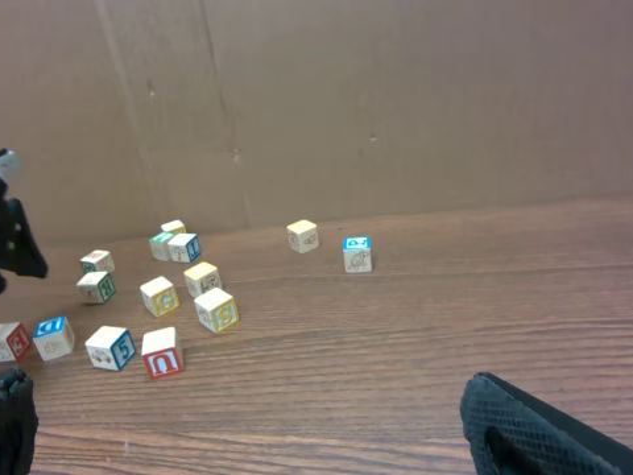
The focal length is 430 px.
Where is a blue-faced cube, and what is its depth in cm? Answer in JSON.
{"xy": [358, 243], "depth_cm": 48.2}
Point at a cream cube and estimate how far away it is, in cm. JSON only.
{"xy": [161, 298], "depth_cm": 47.6}
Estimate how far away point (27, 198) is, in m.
0.72
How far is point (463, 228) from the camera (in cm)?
53.6
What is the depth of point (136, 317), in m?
0.48
